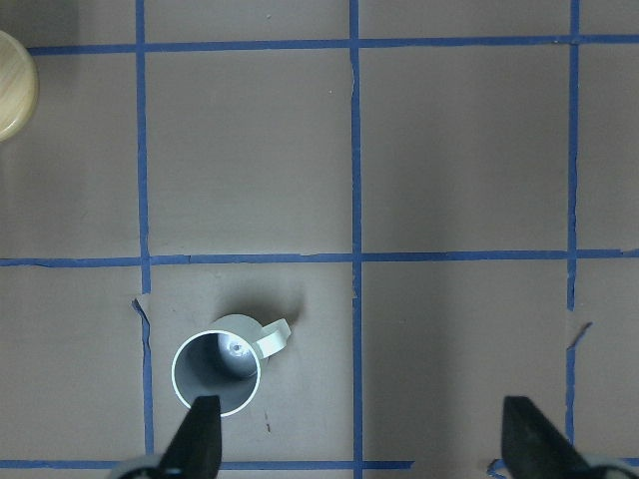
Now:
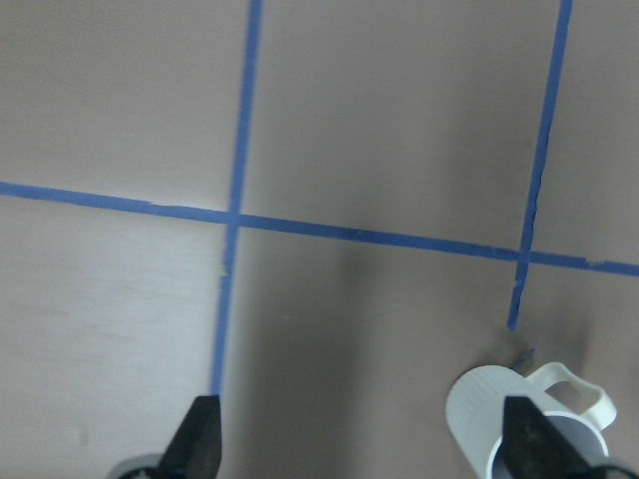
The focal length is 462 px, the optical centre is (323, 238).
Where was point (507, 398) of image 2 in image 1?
on the gripper
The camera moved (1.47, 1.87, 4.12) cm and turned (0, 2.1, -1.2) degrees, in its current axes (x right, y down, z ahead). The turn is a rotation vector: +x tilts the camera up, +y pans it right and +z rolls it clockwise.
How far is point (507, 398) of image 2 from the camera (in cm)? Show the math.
Match in image 1: it moves with the camera, so can't triangulate
Depth by eye ≈ 14.5 cm
